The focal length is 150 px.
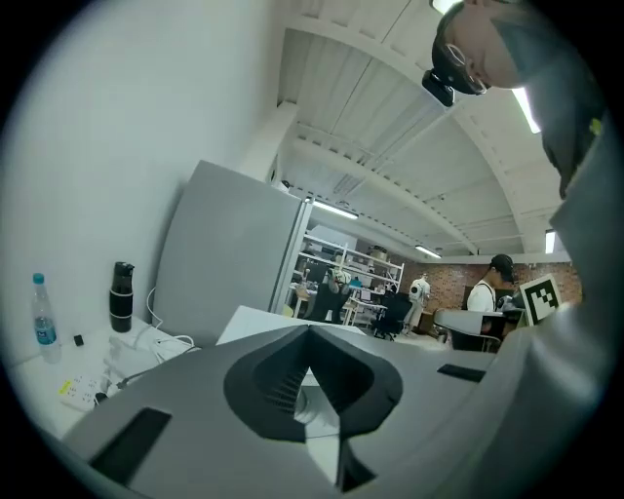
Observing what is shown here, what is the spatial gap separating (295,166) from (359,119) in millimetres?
1535

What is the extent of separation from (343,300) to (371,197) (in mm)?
2182

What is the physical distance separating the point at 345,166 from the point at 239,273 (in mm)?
2187

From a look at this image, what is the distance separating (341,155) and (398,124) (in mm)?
963

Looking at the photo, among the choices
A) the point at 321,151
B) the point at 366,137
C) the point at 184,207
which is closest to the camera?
the point at 184,207

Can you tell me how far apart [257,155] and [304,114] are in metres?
0.966

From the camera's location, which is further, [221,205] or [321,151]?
[321,151]

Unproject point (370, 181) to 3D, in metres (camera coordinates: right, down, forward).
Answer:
(0.948, -1.087, 2.141)

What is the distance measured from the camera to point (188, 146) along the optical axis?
455 mm

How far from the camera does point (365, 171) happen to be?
2102 mm

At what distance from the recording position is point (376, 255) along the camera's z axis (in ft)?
12.423

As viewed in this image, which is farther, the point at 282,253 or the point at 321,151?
the point at 321,151

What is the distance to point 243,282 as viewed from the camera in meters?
0.551

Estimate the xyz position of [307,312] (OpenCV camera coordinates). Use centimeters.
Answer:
(-6.1, 94.9, 211.9)

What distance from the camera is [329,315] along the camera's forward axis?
201.4 cm

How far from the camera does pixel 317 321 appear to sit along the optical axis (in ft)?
6.641

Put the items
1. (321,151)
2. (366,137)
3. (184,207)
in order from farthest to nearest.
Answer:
(321,151)
(366,137)
(184,207)

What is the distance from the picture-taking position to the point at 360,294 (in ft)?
10.902

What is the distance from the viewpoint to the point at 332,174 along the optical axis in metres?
2.564

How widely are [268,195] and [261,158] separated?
0.869m

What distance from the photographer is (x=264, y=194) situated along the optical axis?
1.913ft

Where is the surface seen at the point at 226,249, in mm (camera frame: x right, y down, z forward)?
(-330, -2, 526)

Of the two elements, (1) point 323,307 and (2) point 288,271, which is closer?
(2) point 288,271
